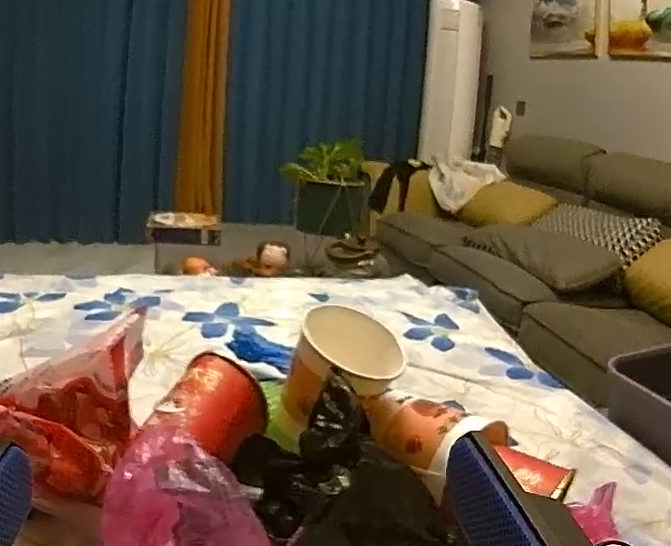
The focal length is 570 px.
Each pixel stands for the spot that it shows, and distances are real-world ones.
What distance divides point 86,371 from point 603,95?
117.49 inches

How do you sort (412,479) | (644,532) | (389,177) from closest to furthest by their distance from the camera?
(412,479), (644,532), (389,177)

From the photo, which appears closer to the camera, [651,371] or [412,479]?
[412,479]

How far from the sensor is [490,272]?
205.1 centimetres

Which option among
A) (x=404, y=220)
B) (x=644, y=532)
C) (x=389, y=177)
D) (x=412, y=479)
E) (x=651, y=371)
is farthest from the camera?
(x=389, y=177)

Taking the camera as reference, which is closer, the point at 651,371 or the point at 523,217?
the point at 651,371

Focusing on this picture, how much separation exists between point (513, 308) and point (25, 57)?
292.9 cm

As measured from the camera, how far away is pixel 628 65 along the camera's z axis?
2435 mm

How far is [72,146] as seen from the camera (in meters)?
3.046

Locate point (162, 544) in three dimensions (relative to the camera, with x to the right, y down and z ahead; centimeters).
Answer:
(-7.0, 11.5, 21.2)

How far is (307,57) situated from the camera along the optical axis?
338.2cm

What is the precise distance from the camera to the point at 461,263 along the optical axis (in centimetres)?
217.4

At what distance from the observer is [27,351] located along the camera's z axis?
18.46 inches

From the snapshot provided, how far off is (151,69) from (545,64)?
233.8cm

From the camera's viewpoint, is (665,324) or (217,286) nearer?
(217,286)

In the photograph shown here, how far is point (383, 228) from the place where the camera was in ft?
9.423

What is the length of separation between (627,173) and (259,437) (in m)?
2.458

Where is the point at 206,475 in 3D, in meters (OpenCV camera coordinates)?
(-0.052, 0.085, 0.223)

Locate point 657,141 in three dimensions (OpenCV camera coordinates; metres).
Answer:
(1.539, -0.612, 2.310)

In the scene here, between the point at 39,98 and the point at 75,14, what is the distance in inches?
21.76

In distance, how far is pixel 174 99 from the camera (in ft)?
10.457

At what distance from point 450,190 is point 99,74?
2.103 m

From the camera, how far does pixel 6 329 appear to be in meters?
0.503
